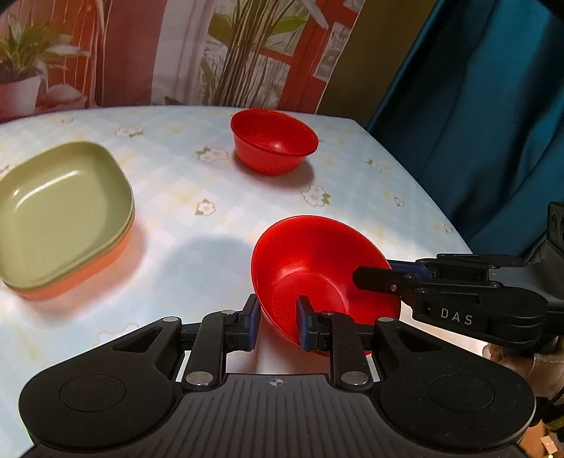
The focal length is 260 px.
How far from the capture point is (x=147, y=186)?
238 millimetres

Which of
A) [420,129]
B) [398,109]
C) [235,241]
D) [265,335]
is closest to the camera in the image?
[265,335]

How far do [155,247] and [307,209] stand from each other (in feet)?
0.54

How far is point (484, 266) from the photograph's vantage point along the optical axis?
146 mm

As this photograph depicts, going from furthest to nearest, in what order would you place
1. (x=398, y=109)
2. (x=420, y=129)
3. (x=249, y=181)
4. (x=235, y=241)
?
1. (x=398, y=109)
2. (x=420, y=129)
3. (x=249, y=181)
4. (x=235, y=241)

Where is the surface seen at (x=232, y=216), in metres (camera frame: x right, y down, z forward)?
(-0.042, -0.017, 0.246)

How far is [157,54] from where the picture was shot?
350 millimetres

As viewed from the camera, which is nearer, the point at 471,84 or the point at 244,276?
the point at 244,276

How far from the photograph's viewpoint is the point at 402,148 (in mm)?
521

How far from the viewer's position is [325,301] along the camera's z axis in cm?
19.2

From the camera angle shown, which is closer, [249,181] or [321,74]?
[249,181]

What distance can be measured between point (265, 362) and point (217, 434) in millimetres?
133

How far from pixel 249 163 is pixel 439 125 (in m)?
0.38

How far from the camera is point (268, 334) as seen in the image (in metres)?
0.17

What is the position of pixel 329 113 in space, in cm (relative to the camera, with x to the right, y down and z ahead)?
(12.6, -29.4, 58.4)

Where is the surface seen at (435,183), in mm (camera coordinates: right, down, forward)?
(308, -99, 439)

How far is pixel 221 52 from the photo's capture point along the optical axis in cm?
38.9

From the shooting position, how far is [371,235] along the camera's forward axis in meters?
0.29

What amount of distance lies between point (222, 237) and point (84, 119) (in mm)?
305

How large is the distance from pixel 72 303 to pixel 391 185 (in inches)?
17.45

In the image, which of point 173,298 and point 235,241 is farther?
point 235,241

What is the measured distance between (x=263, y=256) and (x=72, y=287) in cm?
14.7

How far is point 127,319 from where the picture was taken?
15.3 centimetres
